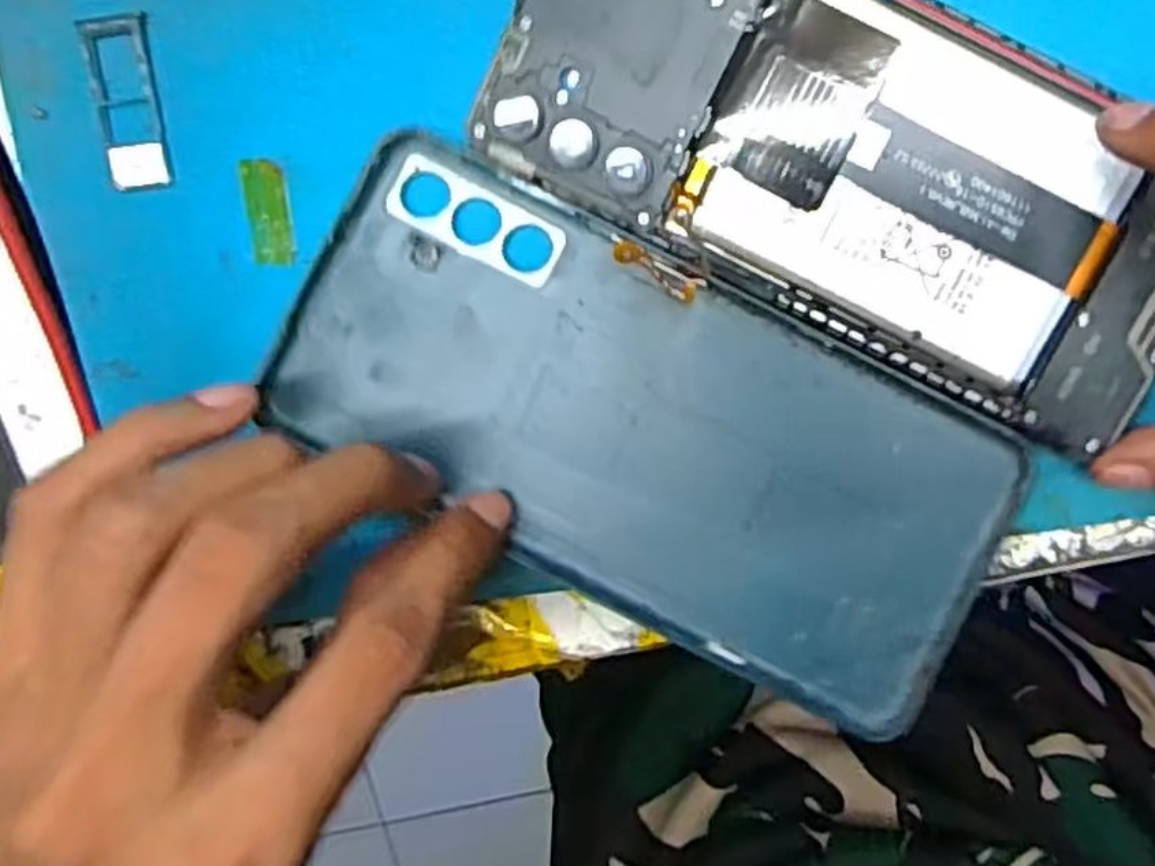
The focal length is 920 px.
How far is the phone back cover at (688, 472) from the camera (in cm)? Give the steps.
Endpoints: (314, 261), (967, 611)
Real size: about 16.6 cm
Apparent size = sqrt((967 - 314)^2 + (611 - 261)^2) = 741 px
Distance = focal length * real size / apparent size = 920 * 16.6 / 741 = 20.6 cm
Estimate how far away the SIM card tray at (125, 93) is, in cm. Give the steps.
Endpoints: (110, 17), (145, 190)
Real size: about 4.0 cm
Apparent size = sqrt((145 - 110)^2 + (190 - 17)^2) = 177 px
Distance = focal length * real size / apparent size = 920 * 4.0 / 177 = 20.8 cm
